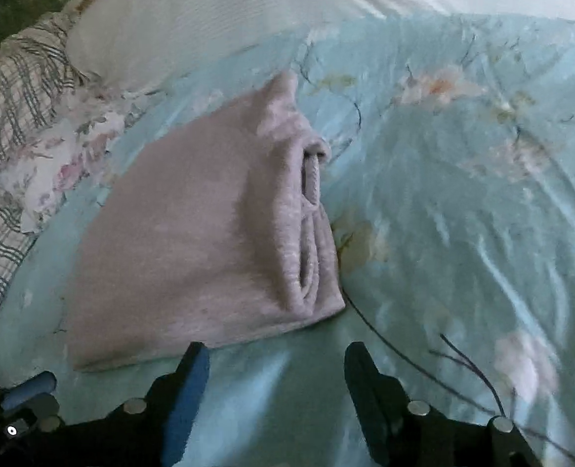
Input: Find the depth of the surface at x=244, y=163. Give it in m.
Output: approximately 0.223 meters
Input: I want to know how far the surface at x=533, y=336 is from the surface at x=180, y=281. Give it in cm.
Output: approximately 19.2 centimeters
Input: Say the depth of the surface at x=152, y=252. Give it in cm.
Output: approximately 20.6 centimeters
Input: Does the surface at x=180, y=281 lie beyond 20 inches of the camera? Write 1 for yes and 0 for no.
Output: 0
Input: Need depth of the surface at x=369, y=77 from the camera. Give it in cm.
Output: approximately 34.5 centimeters
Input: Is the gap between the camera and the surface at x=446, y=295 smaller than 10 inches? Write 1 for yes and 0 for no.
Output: 1
